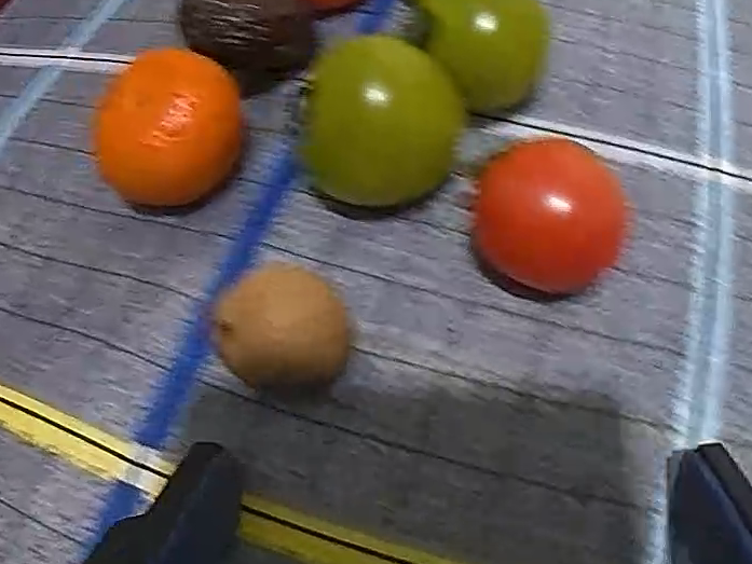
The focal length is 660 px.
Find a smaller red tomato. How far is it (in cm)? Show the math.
Pixel: (550, 210)
Endpoints: (551, 138), (551, 293)
Span in the image = 293 - 138 = 155 px
Actual span ≈ 3.1 cm
Depth = focal length * actual span / span in the image = 660 * 3.1 / 155 = 13.2 cm
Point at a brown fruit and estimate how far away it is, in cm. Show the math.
Pixel: (281, 327)
Endpoints: (212, 325), (351, 325)
Span in the image = 351 - 212 = 139 px
Actual span ≈ 2.6 cm
Depth = focal length * actual span / span in the image = 660 * 2.6 / 139 = 12.3 cm
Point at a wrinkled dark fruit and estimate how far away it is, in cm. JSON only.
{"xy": [245, 26], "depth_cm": 15.3}
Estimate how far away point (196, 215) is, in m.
0.151
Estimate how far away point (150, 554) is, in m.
0.076
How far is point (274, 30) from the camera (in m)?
0.157
